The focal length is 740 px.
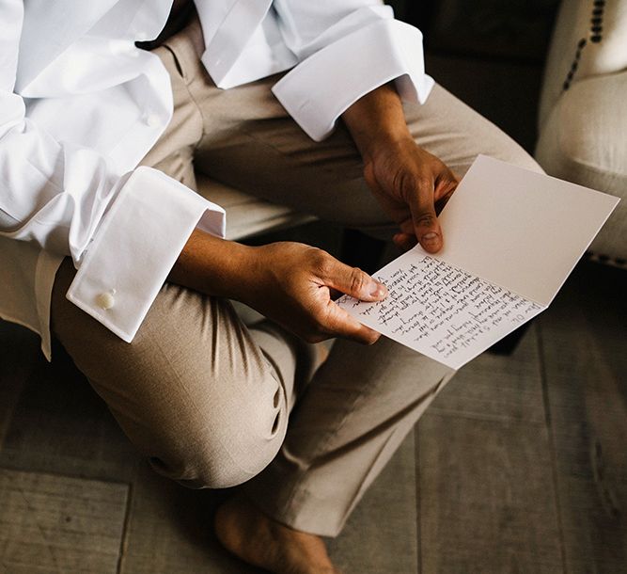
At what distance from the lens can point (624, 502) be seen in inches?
46.6

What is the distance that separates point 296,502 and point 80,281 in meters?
0.44

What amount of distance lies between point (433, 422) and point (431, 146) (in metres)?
0.50

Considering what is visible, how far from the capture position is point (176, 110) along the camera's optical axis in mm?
924

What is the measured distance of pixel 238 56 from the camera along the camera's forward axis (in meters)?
0.93

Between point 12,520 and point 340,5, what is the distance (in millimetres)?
845

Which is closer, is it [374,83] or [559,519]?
[374,83]

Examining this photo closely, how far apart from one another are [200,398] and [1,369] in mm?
582

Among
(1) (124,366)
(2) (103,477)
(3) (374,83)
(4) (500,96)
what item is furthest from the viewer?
(4) (500,96)

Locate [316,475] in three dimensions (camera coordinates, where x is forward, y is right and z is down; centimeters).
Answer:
(99, 0, 25)

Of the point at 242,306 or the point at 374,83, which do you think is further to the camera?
the point at 242,306

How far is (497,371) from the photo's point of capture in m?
1.32

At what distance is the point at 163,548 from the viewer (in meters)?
1.06

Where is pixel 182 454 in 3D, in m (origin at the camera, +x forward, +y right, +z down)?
(0.81, -0.14, 0.18)

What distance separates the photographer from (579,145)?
1.08 m

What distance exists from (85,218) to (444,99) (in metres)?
0.53

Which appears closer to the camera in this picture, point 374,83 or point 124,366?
point 124,366

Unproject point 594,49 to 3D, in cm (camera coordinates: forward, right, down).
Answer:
(119, 45, -38)

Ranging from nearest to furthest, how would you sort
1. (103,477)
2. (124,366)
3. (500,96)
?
1. (124,366)
2. (103,477)
3. (500,96)

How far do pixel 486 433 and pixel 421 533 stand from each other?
217 mm

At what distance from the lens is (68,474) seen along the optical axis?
1108mm

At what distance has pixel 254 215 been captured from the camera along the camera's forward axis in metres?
1.02

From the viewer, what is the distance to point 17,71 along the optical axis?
0.80 meters
